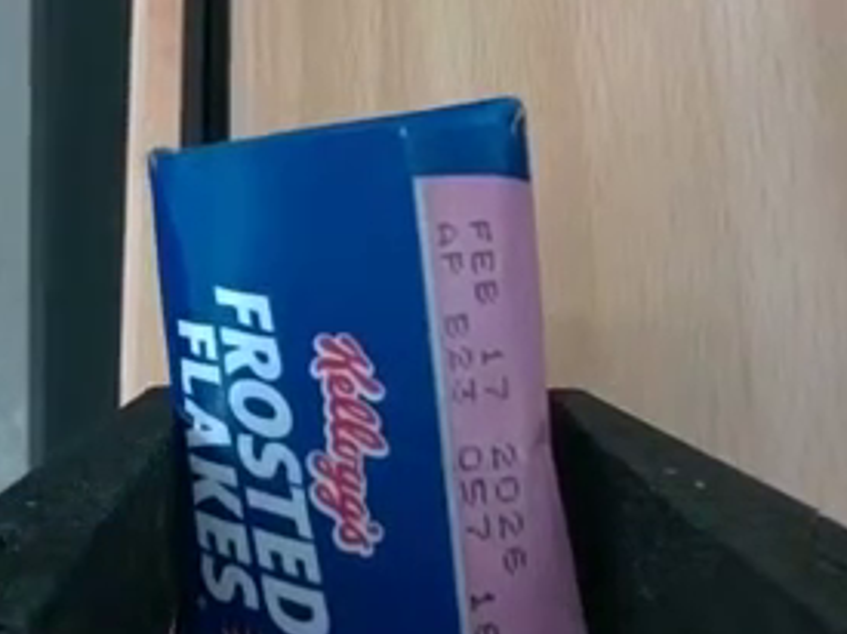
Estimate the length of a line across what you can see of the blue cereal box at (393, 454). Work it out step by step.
Real size ≈ 3.2 cm
Edges: (183, 462), (547, 449)
Apparent size = √((547 - 183)² + (462 - 449)²) = 364 px
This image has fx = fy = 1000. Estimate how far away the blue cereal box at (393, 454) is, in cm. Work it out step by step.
Depth = focal length · real size / apparent size = 1000 · 3.2 / 364 = 8.8 cm
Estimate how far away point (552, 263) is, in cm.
21.1
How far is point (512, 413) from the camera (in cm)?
8.6
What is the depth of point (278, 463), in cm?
8.8
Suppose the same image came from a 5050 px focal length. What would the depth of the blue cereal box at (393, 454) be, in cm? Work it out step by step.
Depth = focal length · real size / apparent size = 5050 · 3.2 / 364 = 44.4 cm
